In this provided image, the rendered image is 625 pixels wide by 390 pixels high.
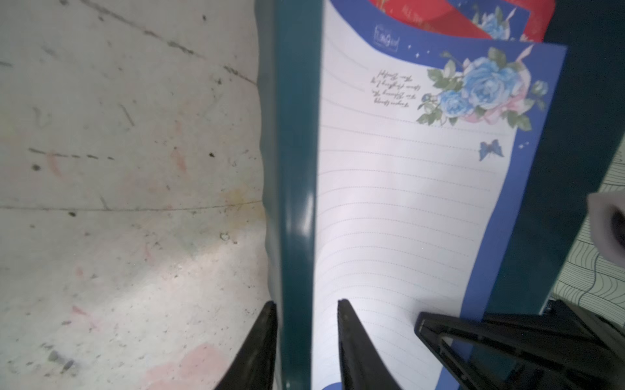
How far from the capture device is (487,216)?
5.43 inches

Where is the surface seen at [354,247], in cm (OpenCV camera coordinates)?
(2.9, 3.4, 13.5)

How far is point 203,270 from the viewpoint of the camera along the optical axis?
4.42 inches

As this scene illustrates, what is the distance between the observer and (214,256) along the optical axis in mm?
113

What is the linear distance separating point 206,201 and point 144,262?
1.44 inches

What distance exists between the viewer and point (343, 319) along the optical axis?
3.19 inches

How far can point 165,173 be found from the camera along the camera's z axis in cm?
9.2

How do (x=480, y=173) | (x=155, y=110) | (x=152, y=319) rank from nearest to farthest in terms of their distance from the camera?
(x=155, y=110)
(x=152, y=319)
(x=480, y=173)

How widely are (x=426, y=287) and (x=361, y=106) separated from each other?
11.9 centimetres

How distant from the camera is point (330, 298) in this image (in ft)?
0.463

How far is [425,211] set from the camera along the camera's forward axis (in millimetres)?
133

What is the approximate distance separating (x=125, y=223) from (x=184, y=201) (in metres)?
0.023

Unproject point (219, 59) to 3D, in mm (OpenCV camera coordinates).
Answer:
(-36, -50, 89)

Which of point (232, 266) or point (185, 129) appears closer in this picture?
point (185, 129)

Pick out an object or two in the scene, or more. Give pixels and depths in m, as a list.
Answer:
- tiny white logo [386,41]: 0.102 m

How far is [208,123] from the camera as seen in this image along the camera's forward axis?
9.4 cm

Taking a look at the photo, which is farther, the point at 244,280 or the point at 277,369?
the point at 244,280

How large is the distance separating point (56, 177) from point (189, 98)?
5.2 centimetres
